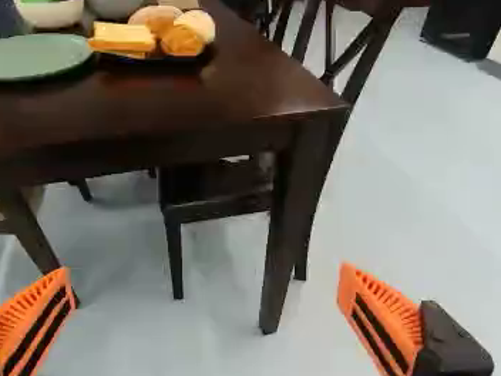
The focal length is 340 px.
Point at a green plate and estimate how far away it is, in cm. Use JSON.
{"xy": [46, 54], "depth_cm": 68.1}
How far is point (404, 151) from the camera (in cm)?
173.4
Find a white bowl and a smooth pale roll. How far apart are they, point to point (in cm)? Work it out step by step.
White bowl: pixel (46, 14), depth ≈ 80.3 cm
Smooth pale roll: pixel (194, 19), depth ≈ 71.1 cm
Offset across the image ≈ 36.1 cm
Depth offset = 80.3 - 71.1 = 9.2 cm
Straight-line distance = sqrt(offset across the image^2 + depth offset^2) = sqrt(36.1^2 + 9.2^2) = 37.3 cm
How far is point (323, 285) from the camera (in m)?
1.11
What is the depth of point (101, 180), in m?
1.52
